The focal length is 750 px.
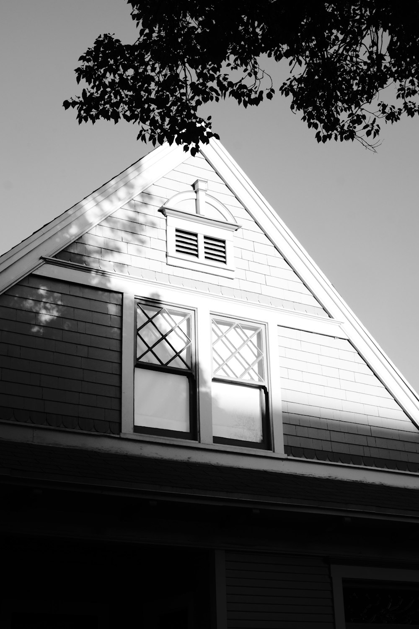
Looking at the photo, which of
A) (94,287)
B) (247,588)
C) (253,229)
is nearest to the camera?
(247,588)

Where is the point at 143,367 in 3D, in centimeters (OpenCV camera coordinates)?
(-82, 66, 938)

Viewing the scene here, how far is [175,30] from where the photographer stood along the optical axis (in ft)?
27.2

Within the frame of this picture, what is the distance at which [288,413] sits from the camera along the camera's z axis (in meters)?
9.99

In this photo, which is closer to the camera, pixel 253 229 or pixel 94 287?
pixel 94 287

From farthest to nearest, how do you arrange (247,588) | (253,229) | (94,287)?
(253,229)
(94,287)
(247,588)

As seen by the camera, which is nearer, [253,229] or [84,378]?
[84,378]

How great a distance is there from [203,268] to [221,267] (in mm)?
312

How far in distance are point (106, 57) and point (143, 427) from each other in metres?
4.27

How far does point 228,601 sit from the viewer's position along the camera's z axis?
7758 millimetres

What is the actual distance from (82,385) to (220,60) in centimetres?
399

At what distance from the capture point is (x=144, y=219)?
10273mm

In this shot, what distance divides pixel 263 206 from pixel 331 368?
104 inches

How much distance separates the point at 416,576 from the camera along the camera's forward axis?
8.95 metres

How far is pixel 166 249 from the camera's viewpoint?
33.7 feet

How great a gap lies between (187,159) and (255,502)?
5.48 m

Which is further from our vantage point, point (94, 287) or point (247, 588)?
point (94, 287)

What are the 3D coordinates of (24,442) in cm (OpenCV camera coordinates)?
(-199, 137, 807)

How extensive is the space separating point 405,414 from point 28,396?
549cm

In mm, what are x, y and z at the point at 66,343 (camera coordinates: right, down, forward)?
(-1691, 339, 8891)

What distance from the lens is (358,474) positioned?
10055mm

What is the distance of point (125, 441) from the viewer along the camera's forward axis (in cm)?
869

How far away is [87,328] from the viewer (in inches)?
359
